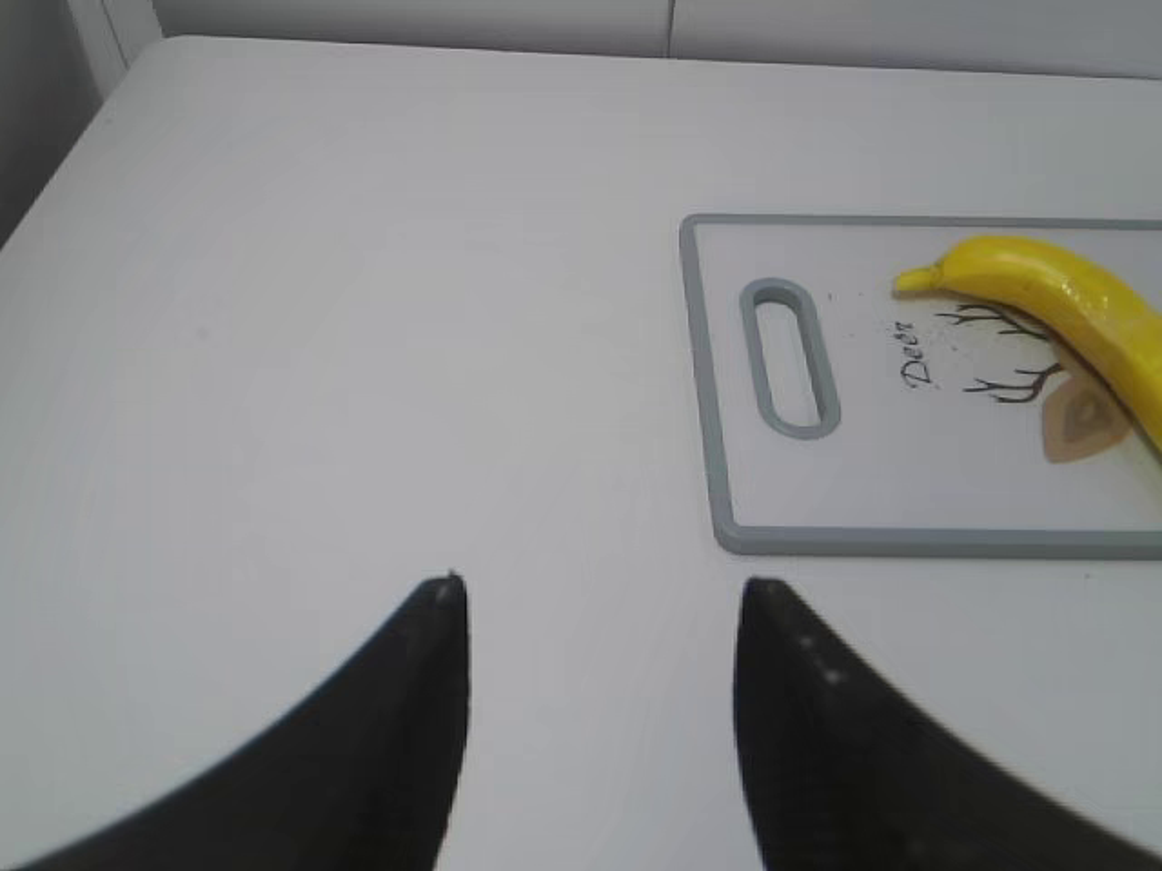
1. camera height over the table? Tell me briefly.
It's 33.9 cm up.
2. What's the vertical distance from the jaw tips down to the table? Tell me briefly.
I'd estimate 22.6 cm.
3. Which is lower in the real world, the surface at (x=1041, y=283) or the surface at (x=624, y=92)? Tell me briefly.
The surface at (x=624, y=92) is lower.
